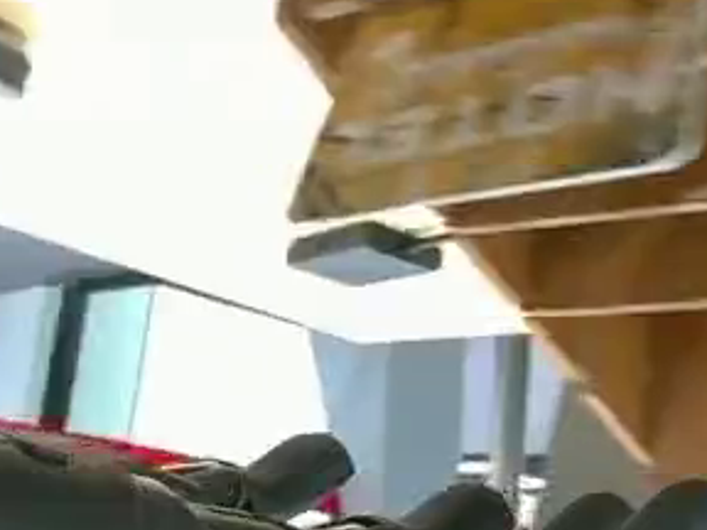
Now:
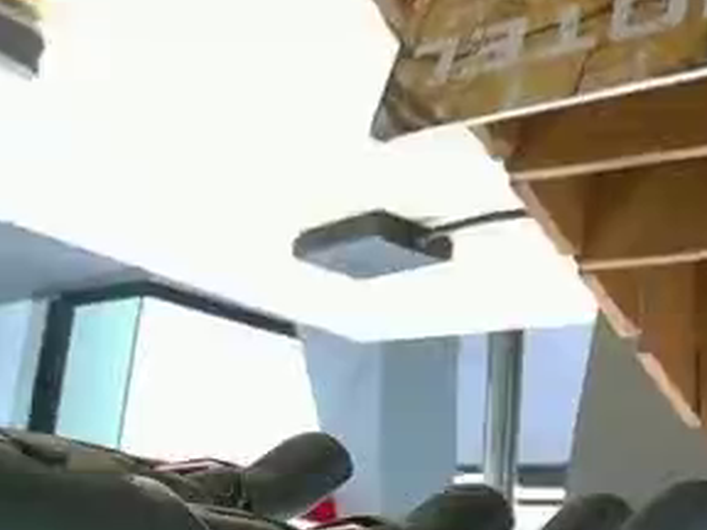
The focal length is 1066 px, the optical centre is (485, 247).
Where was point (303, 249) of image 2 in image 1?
[296, 256]
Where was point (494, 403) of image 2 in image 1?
[502, 397]
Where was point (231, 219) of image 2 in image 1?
[218, 229]
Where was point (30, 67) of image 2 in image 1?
[16, 88]
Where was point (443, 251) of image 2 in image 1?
[433, 261]
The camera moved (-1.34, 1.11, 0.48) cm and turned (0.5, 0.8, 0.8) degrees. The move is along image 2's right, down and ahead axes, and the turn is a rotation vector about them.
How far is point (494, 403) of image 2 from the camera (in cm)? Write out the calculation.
Match in image 1: (502, 397)
Lens distortion: small
Without the rotation = (502, 397) rotated by (-0.5, -0.8, -0.8) degrees = (489, 406)
Parallax in x = 489 - 494 = -5 px, too small to triangulate
Estimated depth ≈ 219.8 cm
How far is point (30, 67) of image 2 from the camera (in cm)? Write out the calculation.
Match in image 1: (16, 88)
Lens distortion: small
Without the rotation = (16, 88) rotated by (-0.5, -0.8, -0.8) degrees = (-3, 103)
Parallax in y = 103 - 67 = 36 px
Pixels from centre = 103 - 247 = -144 px
Depth = (focal length × move down - pixels from centre × move ahead) / parallax = (1066 × 1.11 - (-144) × 0.48) / 36 = (1183.26 - (-69.12)) / 36 = 1252.38 / 36 = 34.8 cm
